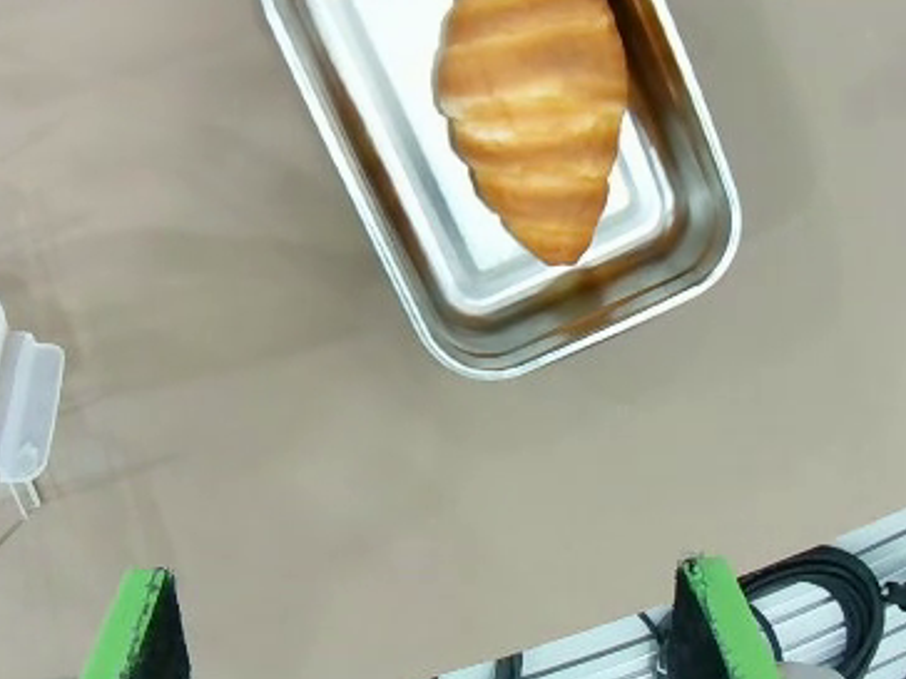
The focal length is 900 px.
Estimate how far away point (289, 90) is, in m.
0.35
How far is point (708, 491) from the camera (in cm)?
40.4
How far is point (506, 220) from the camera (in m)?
0.34
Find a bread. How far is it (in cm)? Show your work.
Position in the image: (533, 88)
Edge pixels: (441, 54), (625, 89)
Apparent size = √((625 − 441)² + (89 − 54)²) = 187 px
Real size ≈ 6.8 cm
Depth = focal length × real size ÷ apparent size = 900 × 6.8 ÷ 187 = 32.7 cm
